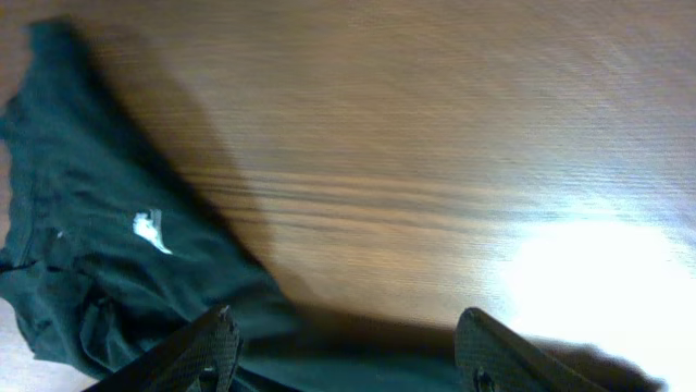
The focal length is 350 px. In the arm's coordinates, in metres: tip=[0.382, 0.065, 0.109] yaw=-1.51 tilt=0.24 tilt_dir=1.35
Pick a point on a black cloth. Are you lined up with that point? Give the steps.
Black cloth: at (104, 289)
Going straight down, the gripper lands at: (393, 184)
Offset right in the picture: about -0.231 m
Offset up in the picture: about -0.109 m
Picture right, in the arm's axes = (cos(yaw), sin(yaw)) = (cos(-1.51), sin(-1.51)) = (0.061, -0.998)
Picture up, in the arm's axes = (-sin(yaw), cos(yaw)) = (0.998, 0.061)
Move = offset right * picture right + offset up * picture up = -0.231 * (0.061, -0.998) + (-0.109) * (0.998, 0.061) = (-0.123, 0.224) m
Target = tip + move = (0.382, 0.065) + (-0.123, 0.224) = (0.259, 0.289) m
Distance to move = sqrt((-0.123)^2 + 0.224^2) = 0.256 m
Lined up (within 0.02 m)? 0.256 >= 0.02, so no
